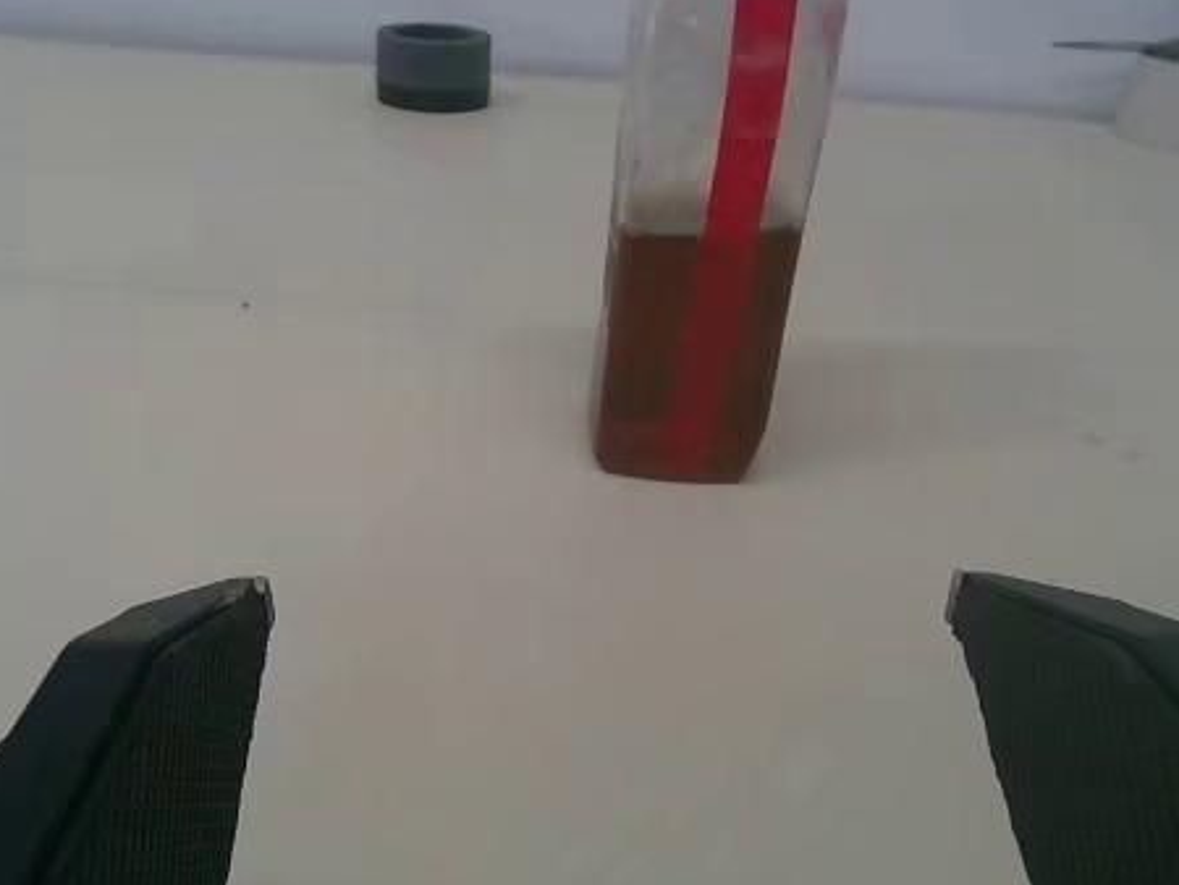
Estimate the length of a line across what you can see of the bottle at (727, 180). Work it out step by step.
True size ≈ 4.2 cm
Opposite edges: (617, 169), (807, 188)
Size in pixels = sqrt((807 - 617)^2 + (188 - 169)^2) = 191 px
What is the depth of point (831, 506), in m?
0.260
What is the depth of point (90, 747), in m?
0.066
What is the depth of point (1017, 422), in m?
0.301
